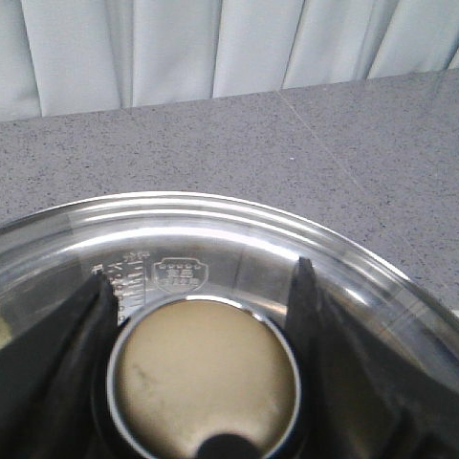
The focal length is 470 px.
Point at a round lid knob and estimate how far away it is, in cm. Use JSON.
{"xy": [207, 374], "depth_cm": 9.4}
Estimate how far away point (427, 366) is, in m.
0.18
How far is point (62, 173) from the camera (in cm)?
42.7
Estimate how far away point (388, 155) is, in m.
0.50
